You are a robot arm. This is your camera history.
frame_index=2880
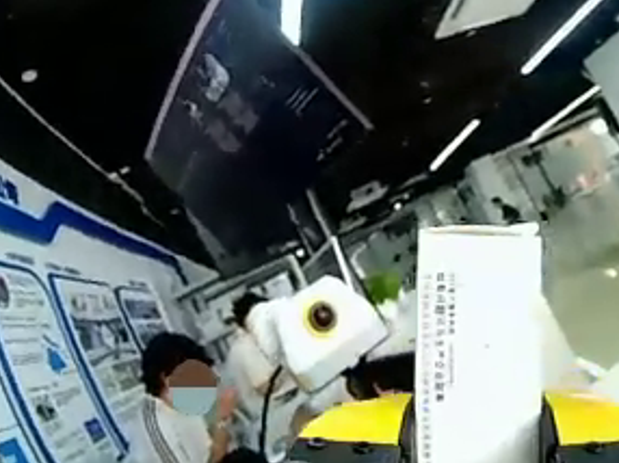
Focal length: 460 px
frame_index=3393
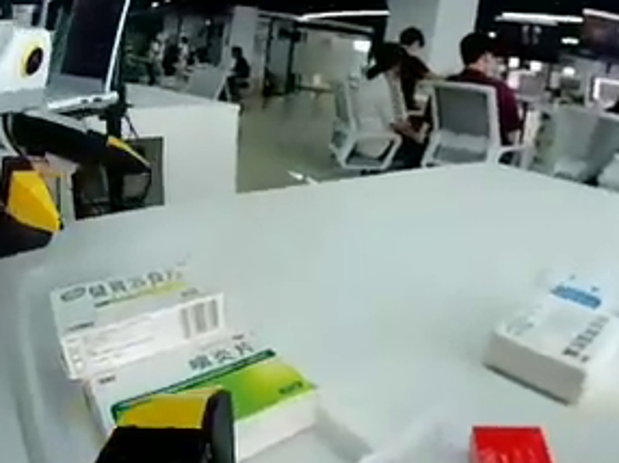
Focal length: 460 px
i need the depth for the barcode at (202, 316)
approx. 0.29m
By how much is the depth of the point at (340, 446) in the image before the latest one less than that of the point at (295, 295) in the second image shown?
0.34m
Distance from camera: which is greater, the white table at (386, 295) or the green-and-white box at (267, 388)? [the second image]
the white table
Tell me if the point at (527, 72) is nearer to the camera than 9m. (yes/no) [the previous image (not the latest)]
yes
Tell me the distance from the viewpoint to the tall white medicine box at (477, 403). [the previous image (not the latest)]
approx. 0.10m
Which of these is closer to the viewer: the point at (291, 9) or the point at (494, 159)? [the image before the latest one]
the point at (291, 9)
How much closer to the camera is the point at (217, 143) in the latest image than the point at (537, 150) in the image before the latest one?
2.46m
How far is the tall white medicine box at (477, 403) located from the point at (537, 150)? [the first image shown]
approx. 5.22m
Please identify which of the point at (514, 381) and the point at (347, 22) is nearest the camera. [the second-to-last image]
the point at (514, 381)
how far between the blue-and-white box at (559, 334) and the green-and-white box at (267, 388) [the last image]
approx. 0.21m
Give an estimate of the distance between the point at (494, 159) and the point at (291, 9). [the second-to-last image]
approx. 3.27m
